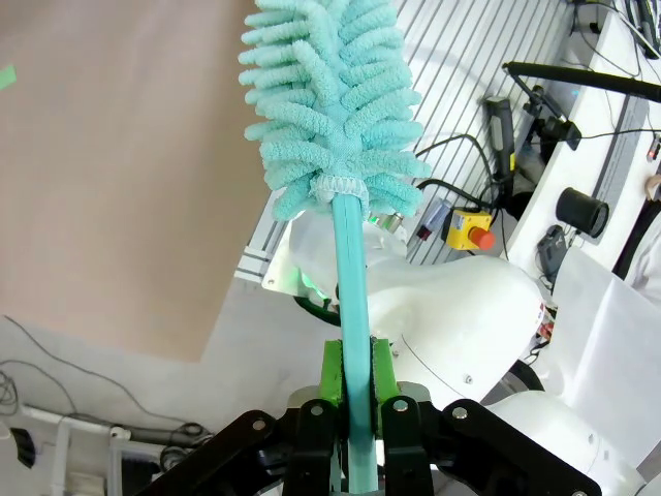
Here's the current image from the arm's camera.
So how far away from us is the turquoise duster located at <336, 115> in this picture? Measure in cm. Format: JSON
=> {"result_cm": 12.2}
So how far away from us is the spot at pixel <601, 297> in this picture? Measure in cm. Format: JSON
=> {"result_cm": 53.6}
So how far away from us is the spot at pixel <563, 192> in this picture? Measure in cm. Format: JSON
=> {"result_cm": 69.9}
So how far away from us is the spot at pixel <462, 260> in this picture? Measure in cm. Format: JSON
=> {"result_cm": 36.6}
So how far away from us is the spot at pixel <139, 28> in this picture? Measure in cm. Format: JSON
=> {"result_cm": 29.6}
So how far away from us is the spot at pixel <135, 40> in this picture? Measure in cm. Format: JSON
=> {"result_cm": 30.1}
